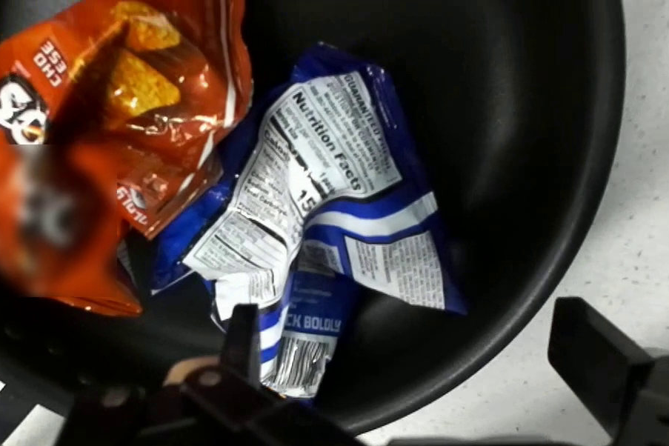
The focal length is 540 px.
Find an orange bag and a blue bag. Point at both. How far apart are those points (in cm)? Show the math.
Orange bag: at (144, 133), depth ≈ 20.4 cm
Blue bag: at (374, 141), depth ≈ 20.4 cm
Offset in the image plane ≈ 8.7 cm
Depth offset = 20.4 − 20.4 = 0.0 cm
Total distance = √(offset in the image plane² + depth offset²) = √(8.7² + 0.0²) = 8.7 cm
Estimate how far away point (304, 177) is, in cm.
19.6
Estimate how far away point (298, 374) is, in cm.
24.6
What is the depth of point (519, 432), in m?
0.347
